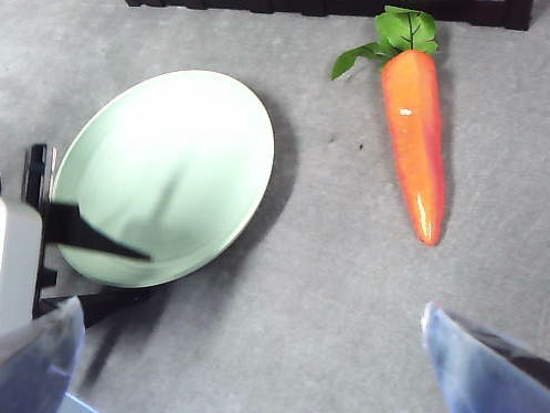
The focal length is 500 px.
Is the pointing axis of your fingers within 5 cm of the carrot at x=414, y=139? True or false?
False.

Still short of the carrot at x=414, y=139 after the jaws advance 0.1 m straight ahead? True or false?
True.

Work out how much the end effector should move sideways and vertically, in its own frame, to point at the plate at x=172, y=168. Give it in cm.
It's 7.2 cm to the left and 4.0 cm down in the gripper's frame.

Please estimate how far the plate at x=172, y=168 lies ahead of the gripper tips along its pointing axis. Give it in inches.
About 11.8 in along the axis.

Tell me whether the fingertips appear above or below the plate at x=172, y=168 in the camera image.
The fingertips appear below the plate at x=172, y=168 in the camera image.

